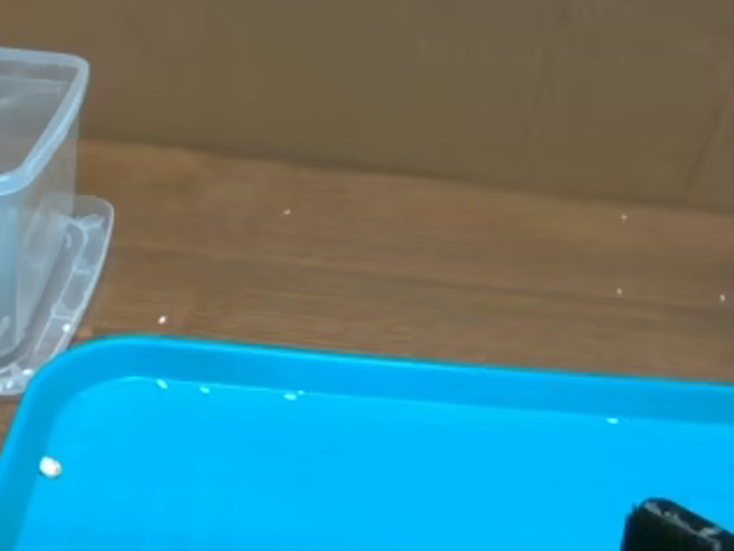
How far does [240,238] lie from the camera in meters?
0.489

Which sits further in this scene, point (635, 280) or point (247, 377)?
point (635, 280)

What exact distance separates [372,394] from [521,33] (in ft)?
1.083

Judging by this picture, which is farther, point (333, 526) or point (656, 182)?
point (656, 182)

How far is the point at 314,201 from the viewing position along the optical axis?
555 mm

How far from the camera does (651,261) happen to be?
0.565m

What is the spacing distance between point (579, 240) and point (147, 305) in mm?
324

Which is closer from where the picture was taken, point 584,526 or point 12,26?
point 584,526

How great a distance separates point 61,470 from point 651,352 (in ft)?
1.096

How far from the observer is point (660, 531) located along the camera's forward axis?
93 millimetres

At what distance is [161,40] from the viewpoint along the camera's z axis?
1.831 ft

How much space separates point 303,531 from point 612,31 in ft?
1.467

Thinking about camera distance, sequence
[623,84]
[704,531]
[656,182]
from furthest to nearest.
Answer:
1. [656,182]
2. [623,84]
3. [704,531]

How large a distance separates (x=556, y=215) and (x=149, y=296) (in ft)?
1.086

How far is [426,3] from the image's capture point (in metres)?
0.558

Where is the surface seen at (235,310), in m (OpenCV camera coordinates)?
(-0.075, 0.020, 0.421)

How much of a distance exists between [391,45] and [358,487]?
1.192ft

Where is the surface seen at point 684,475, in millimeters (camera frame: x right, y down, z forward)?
(144, 92, 371)

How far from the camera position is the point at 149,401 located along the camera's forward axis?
0.339 meters

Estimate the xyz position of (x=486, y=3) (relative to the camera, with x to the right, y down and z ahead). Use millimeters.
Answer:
(85, -198, 562)

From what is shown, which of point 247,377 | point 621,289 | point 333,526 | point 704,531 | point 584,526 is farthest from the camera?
point 621,289

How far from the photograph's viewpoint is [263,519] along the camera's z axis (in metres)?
0.297

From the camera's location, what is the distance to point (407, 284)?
47.7cm
